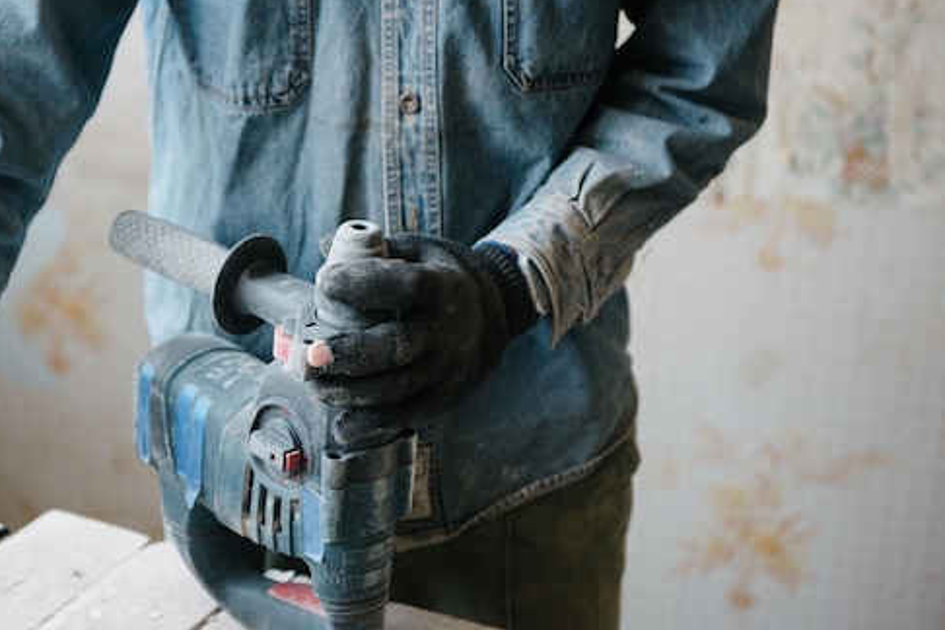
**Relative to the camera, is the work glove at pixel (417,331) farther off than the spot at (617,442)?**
no

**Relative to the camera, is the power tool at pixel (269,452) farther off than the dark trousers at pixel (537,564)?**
no

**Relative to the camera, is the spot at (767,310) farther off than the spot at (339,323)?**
yes

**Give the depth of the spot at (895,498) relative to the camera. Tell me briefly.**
Roughly 2.25m.

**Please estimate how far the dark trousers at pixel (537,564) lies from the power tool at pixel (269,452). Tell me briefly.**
roughly 0.37m

